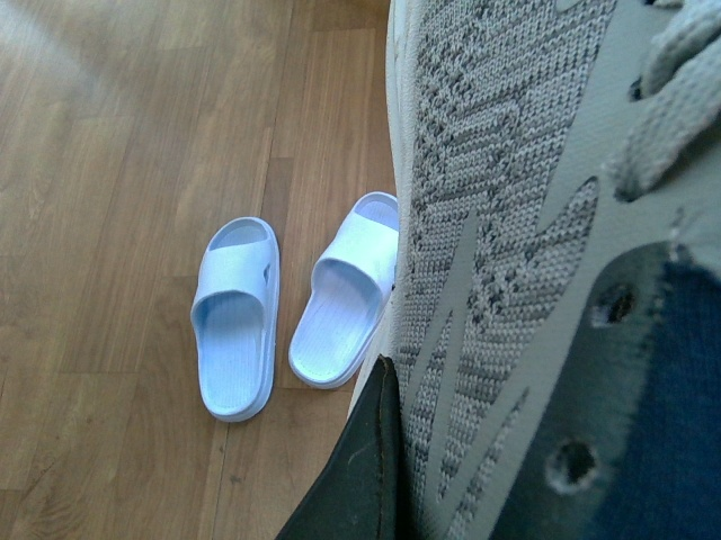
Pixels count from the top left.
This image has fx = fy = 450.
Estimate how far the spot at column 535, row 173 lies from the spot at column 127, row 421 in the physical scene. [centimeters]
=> 55.9 cm
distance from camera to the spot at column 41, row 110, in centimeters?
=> 71.8 cm
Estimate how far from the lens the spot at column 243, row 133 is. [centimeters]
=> 62.6 cm
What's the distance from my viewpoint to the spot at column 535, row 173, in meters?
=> 0.070 m
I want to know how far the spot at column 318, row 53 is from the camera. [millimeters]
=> 660 mm
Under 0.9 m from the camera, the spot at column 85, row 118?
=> yes
